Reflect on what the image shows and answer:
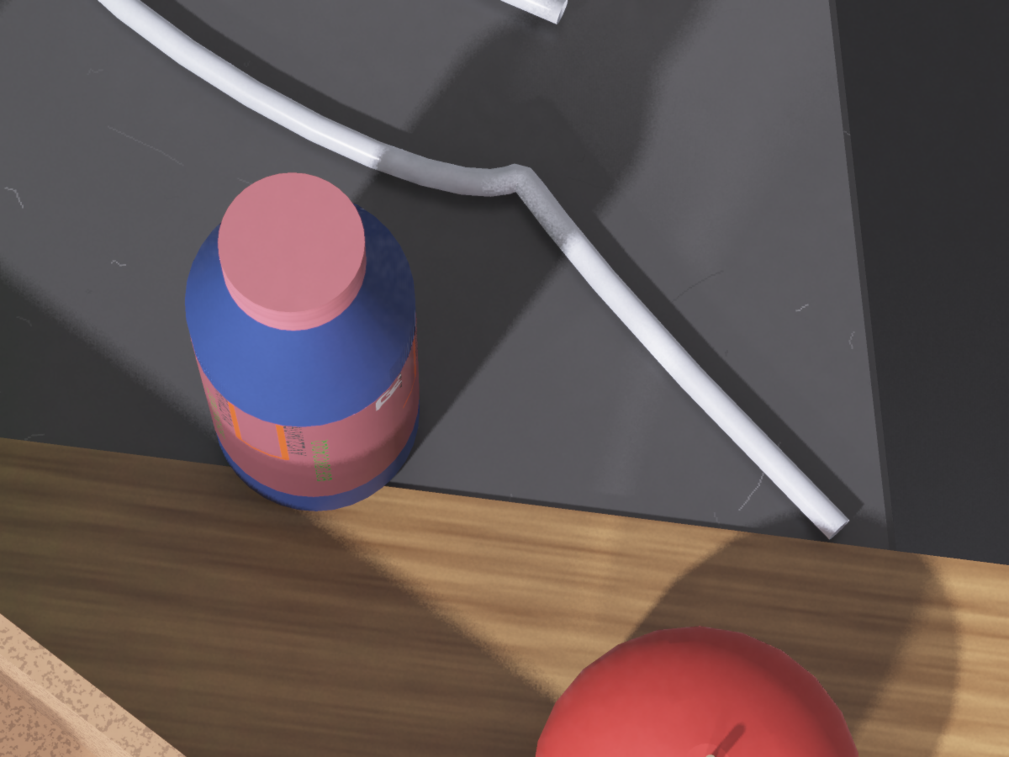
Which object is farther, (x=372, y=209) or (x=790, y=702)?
(x=372, y=209)

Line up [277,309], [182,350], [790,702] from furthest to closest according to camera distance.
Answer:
[182,350]
[790,702]
[277,309]

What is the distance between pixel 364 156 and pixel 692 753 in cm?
18.5

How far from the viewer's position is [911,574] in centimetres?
80.7

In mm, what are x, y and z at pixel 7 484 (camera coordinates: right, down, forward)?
(-119, 25, 810)

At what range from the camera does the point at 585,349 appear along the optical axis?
32.41 inches

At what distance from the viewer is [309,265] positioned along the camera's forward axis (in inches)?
27.04

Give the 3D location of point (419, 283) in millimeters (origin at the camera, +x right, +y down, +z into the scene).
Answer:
(-21, -23, 827)

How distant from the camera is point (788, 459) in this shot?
0.808 m

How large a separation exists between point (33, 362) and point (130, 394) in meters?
0.025

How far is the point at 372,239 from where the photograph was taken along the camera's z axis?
0.716 m

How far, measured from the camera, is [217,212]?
0.831 meters

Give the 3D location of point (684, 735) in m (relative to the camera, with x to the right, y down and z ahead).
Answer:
(0.039, 0.077, 0.727)

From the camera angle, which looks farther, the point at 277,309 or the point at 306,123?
the point at 306,123

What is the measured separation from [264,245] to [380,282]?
1.33 inches

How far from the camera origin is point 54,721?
2.571ft

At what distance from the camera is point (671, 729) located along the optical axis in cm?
72.8

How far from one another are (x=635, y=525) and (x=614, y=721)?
86 mm

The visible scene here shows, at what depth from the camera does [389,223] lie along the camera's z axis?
831mm

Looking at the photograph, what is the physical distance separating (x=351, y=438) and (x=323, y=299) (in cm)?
7.3

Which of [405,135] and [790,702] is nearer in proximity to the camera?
[790,702]

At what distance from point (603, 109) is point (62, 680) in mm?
214

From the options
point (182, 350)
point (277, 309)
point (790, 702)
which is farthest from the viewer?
point (182, 350)
